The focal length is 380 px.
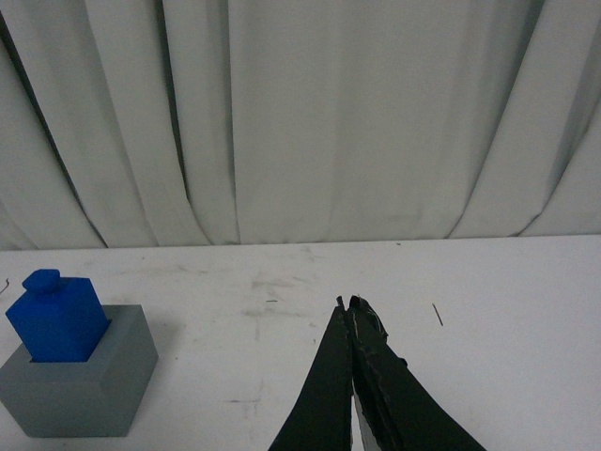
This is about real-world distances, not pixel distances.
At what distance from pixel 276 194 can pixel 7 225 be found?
0.41 m

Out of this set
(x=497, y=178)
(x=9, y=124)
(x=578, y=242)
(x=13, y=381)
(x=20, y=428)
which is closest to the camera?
(x=13, y=381)

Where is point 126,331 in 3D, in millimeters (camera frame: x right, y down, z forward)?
(-160, 93, 340)

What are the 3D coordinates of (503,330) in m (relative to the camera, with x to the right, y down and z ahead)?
(0.241, 0.119, 0.441)

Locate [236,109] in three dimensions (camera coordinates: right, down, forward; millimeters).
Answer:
(-78, -144, 447)

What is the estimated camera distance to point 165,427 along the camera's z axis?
13.44 inches

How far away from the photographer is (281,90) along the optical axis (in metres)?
0.44

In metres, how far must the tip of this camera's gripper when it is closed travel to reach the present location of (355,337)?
0.02

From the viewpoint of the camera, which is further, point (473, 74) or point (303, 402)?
point (473, 74)

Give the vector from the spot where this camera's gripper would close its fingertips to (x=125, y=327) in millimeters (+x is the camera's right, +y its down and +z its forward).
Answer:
(-170, 68, 243)

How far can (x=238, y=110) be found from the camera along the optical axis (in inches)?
17.62

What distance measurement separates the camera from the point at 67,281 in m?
0.30

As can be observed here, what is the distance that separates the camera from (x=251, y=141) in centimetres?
47.4

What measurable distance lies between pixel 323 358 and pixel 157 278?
503 mm

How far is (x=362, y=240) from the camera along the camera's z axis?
1.961 ft

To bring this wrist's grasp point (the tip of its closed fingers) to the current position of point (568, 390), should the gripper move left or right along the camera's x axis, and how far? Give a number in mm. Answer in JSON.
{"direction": "right", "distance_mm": 261}

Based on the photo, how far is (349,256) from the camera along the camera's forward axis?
1.874 ft

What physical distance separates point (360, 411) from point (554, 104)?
0.53 meters

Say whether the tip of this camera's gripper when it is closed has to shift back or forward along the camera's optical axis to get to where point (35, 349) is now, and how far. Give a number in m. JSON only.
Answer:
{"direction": "forward", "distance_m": 0.203}

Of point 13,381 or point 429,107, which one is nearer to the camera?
point 13,381

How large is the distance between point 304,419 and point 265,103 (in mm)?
429

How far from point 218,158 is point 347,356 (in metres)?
0.44

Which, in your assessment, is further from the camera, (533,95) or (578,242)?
(578,242)

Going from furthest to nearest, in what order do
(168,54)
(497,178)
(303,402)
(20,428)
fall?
(497,178)
(168,54)
(20,428)
(303,402)

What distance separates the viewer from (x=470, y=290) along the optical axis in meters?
0.50

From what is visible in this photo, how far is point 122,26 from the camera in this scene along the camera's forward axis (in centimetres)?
38.5

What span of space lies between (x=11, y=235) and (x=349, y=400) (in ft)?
2.22
